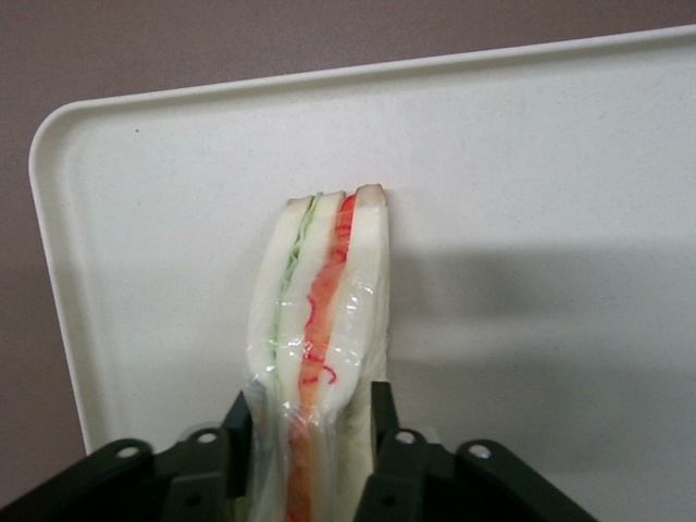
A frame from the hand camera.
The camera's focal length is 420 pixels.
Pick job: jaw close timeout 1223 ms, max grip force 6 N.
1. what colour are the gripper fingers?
black
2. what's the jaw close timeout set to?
1223 ms
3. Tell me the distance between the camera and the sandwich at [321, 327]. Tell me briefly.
14.2 centimeters from the camera.
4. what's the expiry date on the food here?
can't tell from the photo
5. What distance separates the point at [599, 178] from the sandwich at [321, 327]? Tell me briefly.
Roughly 13.4 centimeters in a straight line.
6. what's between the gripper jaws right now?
a wrapped sandwich
